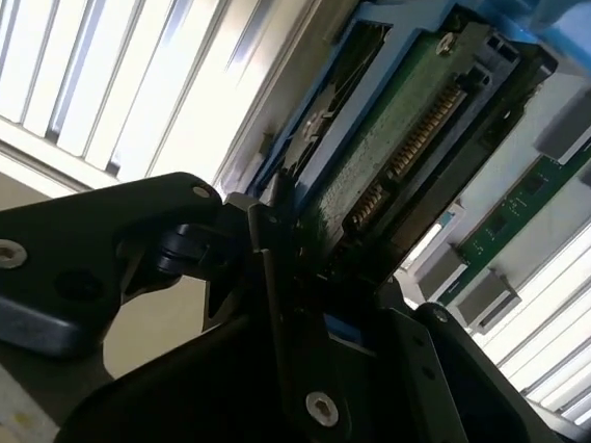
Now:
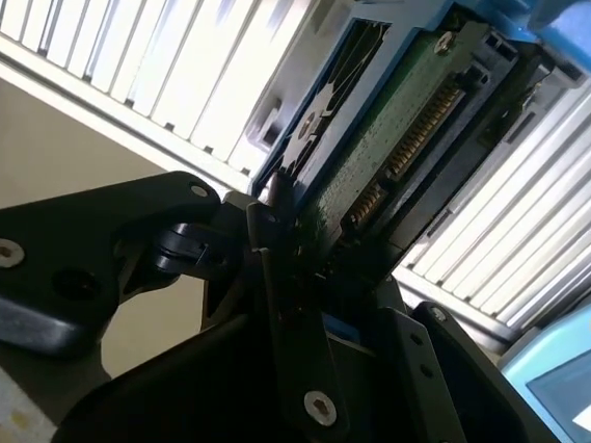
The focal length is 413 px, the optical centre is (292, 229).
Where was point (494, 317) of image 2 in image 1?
[559, 414]
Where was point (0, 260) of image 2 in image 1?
on the gripper
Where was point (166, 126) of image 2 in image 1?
[106, 168]
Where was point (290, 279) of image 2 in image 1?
on the gripper
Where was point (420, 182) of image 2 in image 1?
moved
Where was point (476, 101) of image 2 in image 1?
moved
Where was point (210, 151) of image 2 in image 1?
hidden
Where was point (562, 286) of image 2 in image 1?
out of view
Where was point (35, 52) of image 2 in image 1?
out of view
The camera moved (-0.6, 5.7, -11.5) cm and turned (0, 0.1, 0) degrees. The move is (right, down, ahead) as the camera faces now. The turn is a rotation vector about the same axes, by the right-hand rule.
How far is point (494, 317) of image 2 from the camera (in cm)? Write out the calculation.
Match in image 1: (559, 414)
Lens distortion: small
Without the rotation = (559, 414) rotated by (0, -0.1, 0) degrees = (558, 414)
Parallax in y = 414 - 317 = 97 px
Pixels from centre = 414 - 229 = 185 px
Depth = (focal length × move down - pixels from centre × move ahead) / parallax = (413 × 5.7 - 185 × (-11.5)) / 97 = (2354.1 - (-2127.5)) / 97 = 4481.6 / 97 = 46.2 cm
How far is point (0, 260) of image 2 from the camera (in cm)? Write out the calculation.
Match in image 1: it moves with the camera, so can't triangulate
Depth by eye ≈ 6.6 cm
